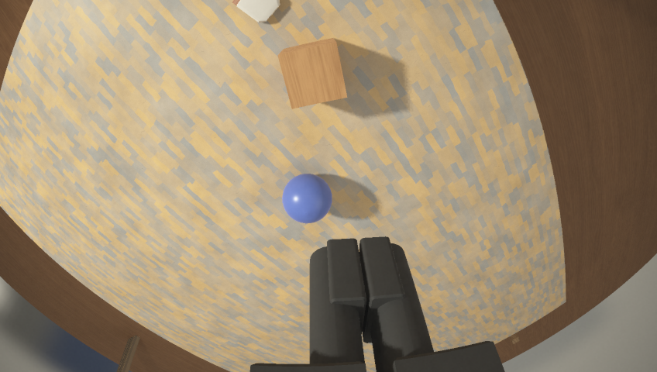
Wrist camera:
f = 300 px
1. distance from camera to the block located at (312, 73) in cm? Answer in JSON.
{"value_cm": 28.3}
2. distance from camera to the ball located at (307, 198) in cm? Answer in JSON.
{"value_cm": 36.3}
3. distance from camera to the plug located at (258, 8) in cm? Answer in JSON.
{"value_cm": 28.3}
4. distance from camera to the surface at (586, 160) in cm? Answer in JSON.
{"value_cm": 140.7}
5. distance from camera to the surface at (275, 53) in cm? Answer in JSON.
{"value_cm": 32.2}
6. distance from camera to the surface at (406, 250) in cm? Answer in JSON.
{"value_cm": 50.7}
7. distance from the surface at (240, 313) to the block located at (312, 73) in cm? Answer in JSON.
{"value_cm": 53.7}
